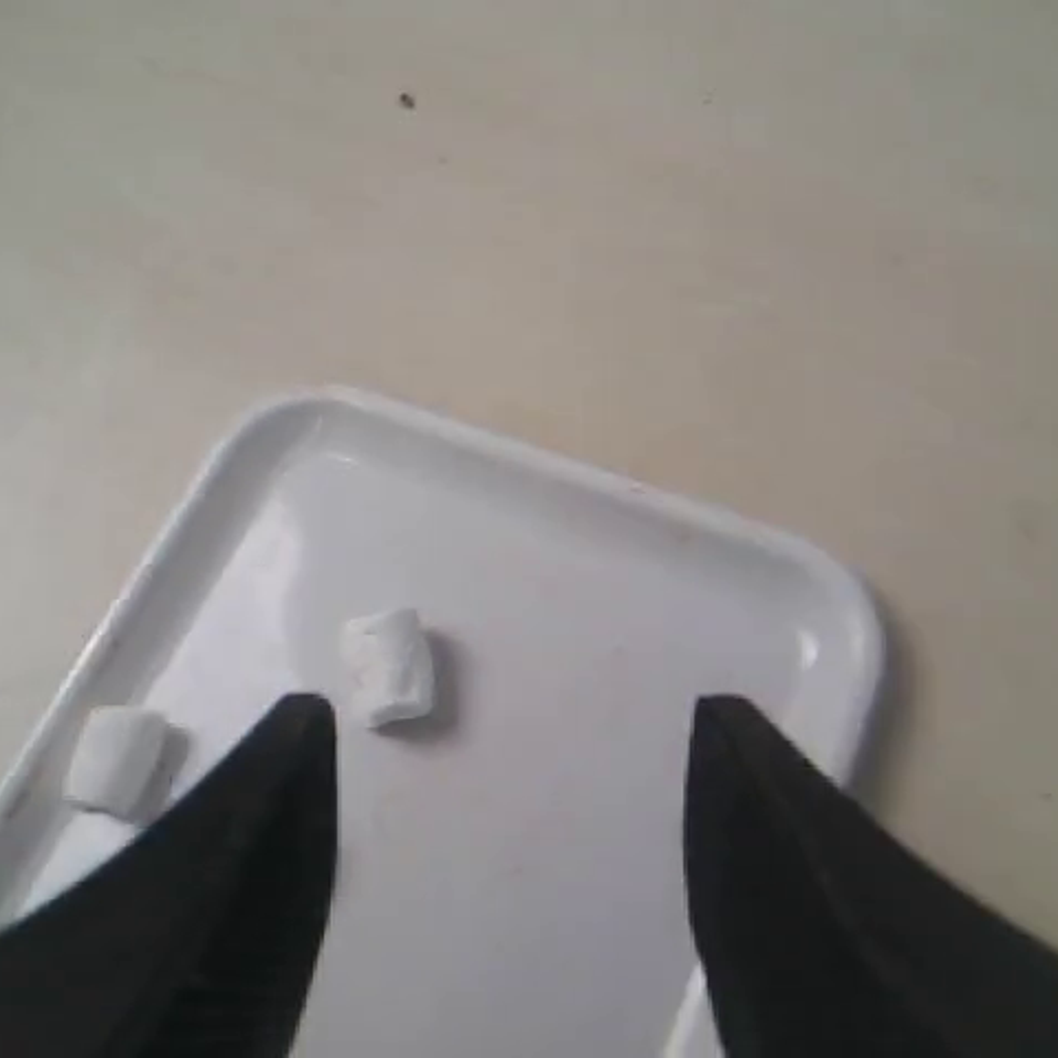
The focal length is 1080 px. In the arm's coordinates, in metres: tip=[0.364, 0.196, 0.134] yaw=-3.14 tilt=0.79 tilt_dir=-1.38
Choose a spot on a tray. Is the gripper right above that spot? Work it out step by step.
Tray: at (510, 920)
Going straight down, the gripper lands at: (615, 876)
Gap right in the picture: about -0.025 m
Gap up in the picture: about -0.009 m
Picture right, in the arm's axes = (cos(yaw), sin(yaw)) = (cos(-3.14), sin(-3.14)) = (-1.000, -0.002)
Picture up, in the arm's axes = (-sin(yaw), cos(yaw)) = (0.002, -1.000)
Move = gap right * picture right + gap up * picture up = -0.025 * (-1.000, -0.002) + (-0.009) * (0.002, -1.000) = (0.025, 0.009) m
New position = tip + move = (0.364, 0.196) + (0.025, 0.009) = (0.389, 0.205) m
Distance to move = sqrt(0.025^2 + 0.009^2) = 0.027 m
Lined up (within 0.02 m)? 0.027 >= 0.02, so no
